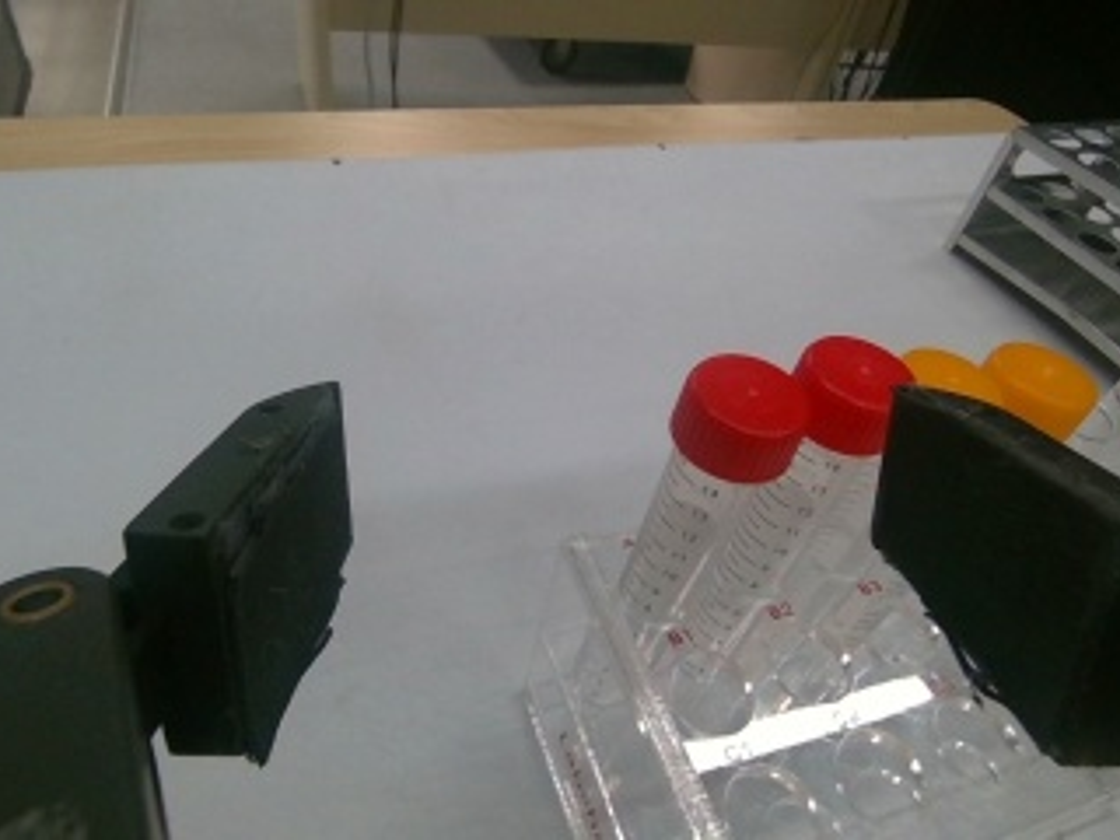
Q: If the orange cap at (1048, 386) is the target, which direction of camera turn would worsen the aim, right or left?
A: Left.
Q: Which border of the image, left or right, is nearer to the red cap at (740, 421)?
A: Right.
Q: Two claims: the orange cap at (1048, 386) is to the left of the red cap at (740, 421), or the orange cap at (1048, 386) is to the right of the red cap at (740, 421), from the camera's view. Which direction appears in the true claim: left or right?
A: Right.
